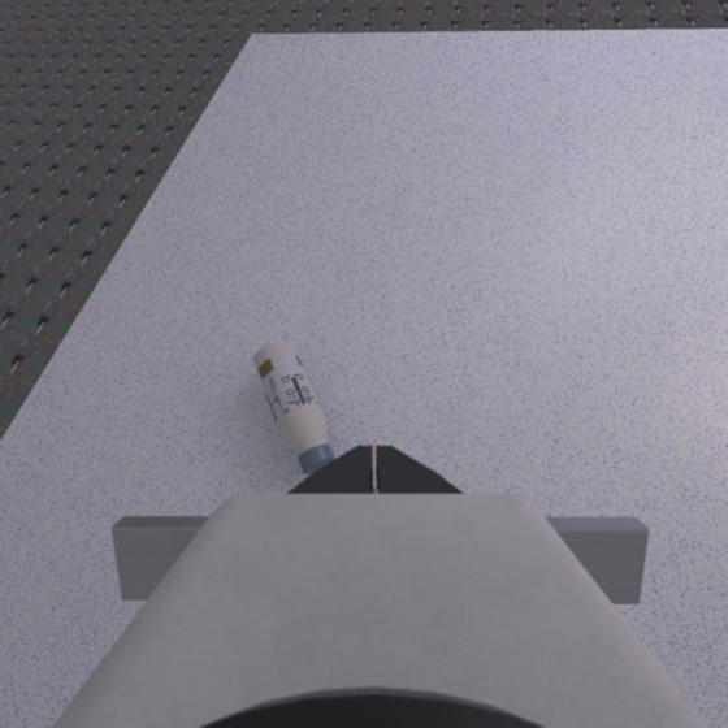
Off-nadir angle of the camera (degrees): 26°
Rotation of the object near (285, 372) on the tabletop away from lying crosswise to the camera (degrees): 65°
